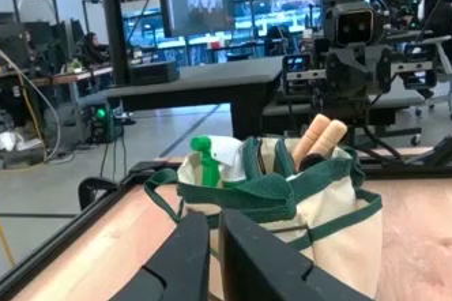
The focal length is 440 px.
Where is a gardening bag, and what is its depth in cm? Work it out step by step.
Location: (313, 204)
Edge pixels: (162, 169), (381, 229)
Apparent span = √((381 − 162)² + (229 − 169)²) = 227 px
True span ≈ 18.2 cm
Depth = focal length × true span / apparent span = 440 × 18.2 / 227 = 35.3 cm
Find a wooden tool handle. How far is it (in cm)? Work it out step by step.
Location: (321, 121)
Edge pixels: (294, 162), (325, 115)
Apparent span = √((325 − 294)² + (162 − 115)²) = 56 px
True span ≈ 5.9 cm
Depth = focal length × true span / apparent span = 440 × 5.9 / 56 = 46.4 cm
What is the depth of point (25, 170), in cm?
429.4
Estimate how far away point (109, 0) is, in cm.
118.3
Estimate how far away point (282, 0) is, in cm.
497.3
